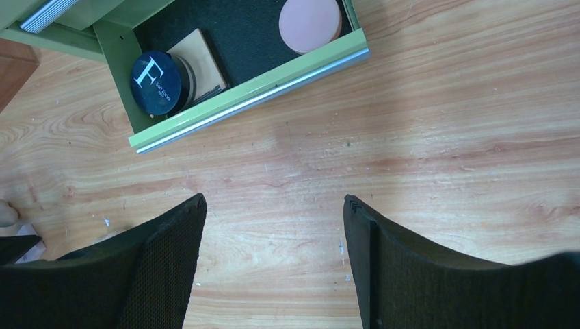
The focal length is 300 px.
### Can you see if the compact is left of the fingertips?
Yes.

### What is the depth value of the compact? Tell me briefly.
Depth: 29.0 centimeters.

